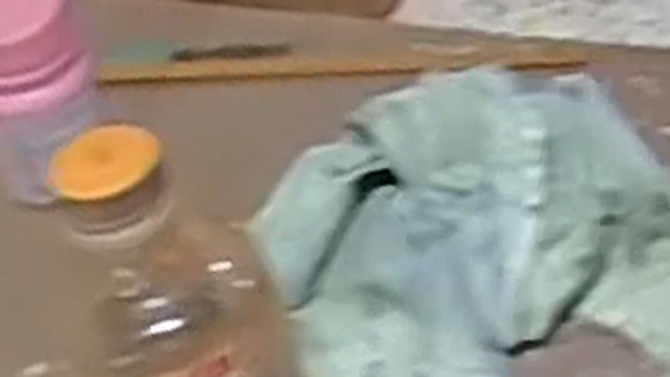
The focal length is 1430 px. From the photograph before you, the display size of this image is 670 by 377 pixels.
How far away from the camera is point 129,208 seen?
15.48 inches

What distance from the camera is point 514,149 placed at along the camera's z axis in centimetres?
58.0

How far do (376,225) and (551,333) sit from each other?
0.284 ft

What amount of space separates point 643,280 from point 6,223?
0.302 metres

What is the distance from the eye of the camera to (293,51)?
2.451ft

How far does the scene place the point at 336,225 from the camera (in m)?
0.602

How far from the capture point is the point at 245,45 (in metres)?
0.755

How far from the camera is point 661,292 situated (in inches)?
22.87

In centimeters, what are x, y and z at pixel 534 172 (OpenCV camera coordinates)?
(8.1, -0.6, 58.0)

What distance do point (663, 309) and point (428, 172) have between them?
0.114 meters

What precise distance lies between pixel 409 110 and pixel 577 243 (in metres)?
0.092

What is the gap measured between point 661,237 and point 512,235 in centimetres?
6.4

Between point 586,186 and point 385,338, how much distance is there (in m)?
0.103

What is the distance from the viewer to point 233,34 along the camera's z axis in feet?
2.510

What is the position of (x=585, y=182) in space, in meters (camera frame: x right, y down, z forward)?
(0.102, -0.002, 0.580)

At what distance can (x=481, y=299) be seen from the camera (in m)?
0.578

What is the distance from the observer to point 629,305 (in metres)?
0.577

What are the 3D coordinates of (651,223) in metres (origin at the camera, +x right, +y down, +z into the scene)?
(0.132, 0.015, 0.588)
